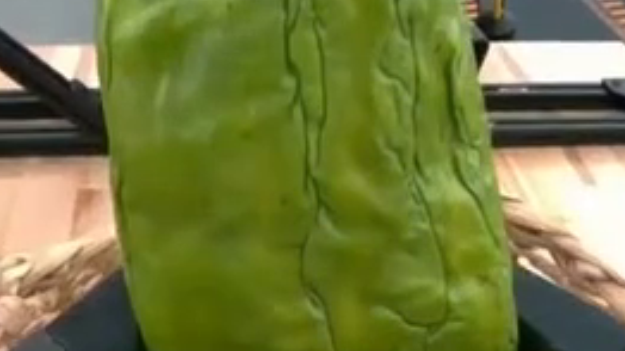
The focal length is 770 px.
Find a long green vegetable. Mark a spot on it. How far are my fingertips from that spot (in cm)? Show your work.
Where the fingertips would meet: at (324, 260), depth ≈ 10.9 cm
Long green vegetable: at (311, 230), depth ≈ 7.1 cm
Forward = object depth - fingertip depth = 7.1 - 10.9 = -3.8 cm
Right of the fingertips ≈ -0.5 cm
Down from the fingertips ≈ -0.9 cm
Total distance = sqrt(forward^2 + right^2 + down^2) = sqrt((-3.8)^2 + (-0.5)^2 + (-0.9)^2) = 3.9 cm
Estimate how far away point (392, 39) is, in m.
0.071
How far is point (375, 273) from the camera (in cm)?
7.1
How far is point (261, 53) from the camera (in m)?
0.070
